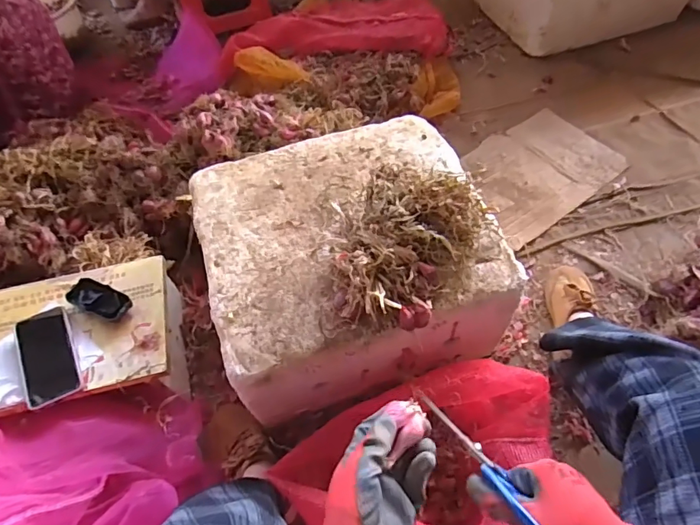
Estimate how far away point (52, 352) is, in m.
0.708
